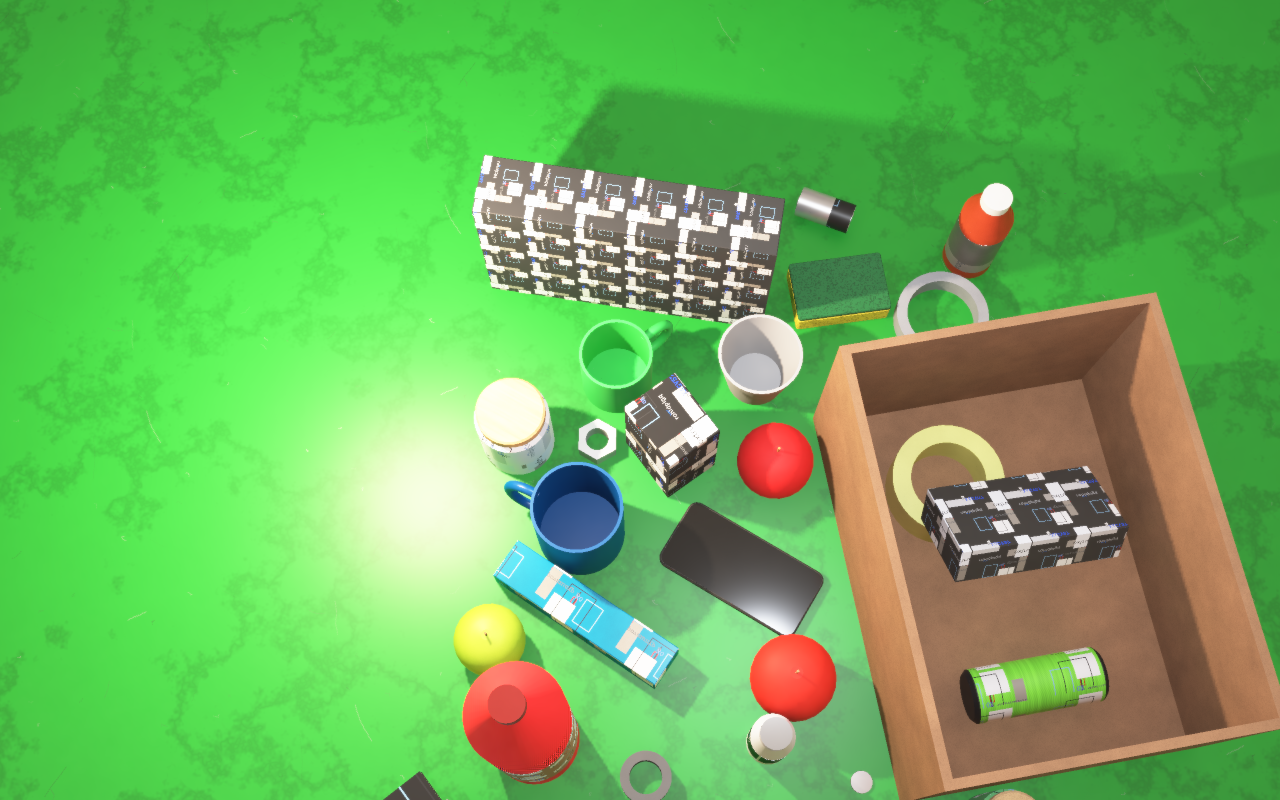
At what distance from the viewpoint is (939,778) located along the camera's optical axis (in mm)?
1200

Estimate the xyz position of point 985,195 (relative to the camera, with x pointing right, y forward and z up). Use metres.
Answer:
(0.348, 1.440, 0.206)

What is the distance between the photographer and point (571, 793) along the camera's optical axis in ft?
4.594

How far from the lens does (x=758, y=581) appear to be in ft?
4.779

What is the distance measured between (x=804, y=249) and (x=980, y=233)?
201 millimetres

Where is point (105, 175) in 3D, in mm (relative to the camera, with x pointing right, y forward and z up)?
(-602, 1611, 253)

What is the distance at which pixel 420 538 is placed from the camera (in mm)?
1480

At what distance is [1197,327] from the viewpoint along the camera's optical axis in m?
1.550

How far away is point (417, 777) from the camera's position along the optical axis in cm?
139.3

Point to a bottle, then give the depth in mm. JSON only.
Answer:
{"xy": [770, 739], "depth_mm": 1318}

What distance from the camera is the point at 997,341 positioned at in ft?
4.436

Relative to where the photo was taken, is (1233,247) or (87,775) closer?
(87,775)

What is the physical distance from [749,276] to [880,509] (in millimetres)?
291

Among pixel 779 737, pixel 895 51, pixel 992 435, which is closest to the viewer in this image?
pixel 779 737

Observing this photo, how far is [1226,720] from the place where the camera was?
4.301 feet

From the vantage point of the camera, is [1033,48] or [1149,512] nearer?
[1149,512]

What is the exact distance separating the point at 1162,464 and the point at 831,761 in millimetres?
428

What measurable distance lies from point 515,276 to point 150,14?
0.566 metres
